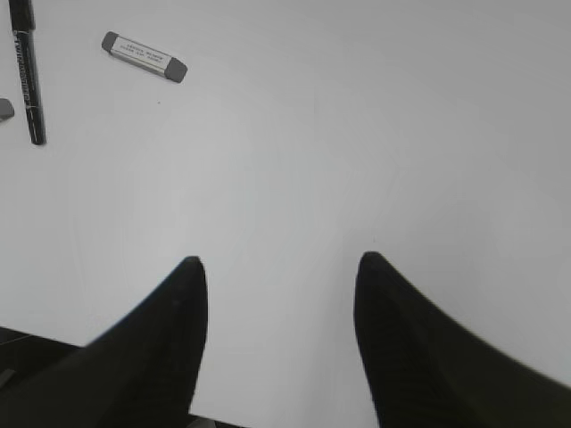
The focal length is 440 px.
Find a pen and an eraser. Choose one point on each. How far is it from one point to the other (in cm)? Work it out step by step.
Pen: at (32, 113), depth ~ 33.0 cm
Eraser: at (155, 61), depth ~ 33.6 cm
Difference in the image plane ~ 9.9 cm
Depth difference = 33.6 - 33.0 = 0.6 cm
Distance = sqrt(difference in the image plane**2 + depth difference**2) = sqrt(9.9**2 + 0.6**2) = 9.9 cm
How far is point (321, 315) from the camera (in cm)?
31.6
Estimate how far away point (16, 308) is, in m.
0.315
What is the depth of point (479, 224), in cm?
32.7
